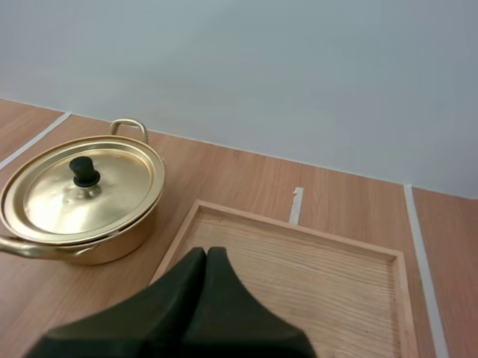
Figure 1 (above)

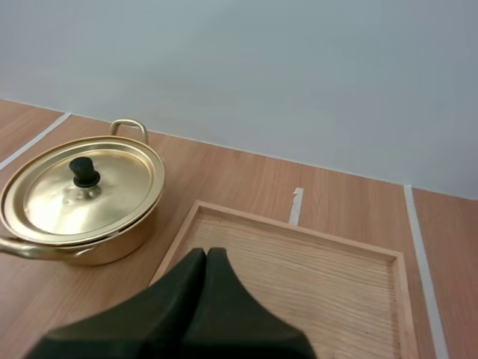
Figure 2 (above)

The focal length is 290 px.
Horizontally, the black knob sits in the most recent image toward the left.
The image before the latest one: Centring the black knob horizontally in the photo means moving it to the right.
